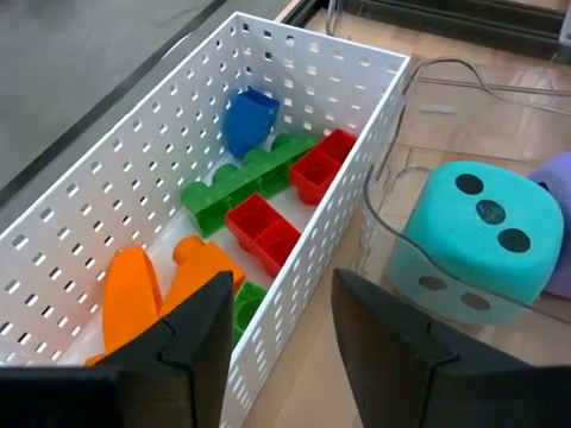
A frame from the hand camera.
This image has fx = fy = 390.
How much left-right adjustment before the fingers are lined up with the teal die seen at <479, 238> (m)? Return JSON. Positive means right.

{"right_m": 0.123}

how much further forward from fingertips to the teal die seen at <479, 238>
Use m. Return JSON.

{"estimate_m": 0.109}

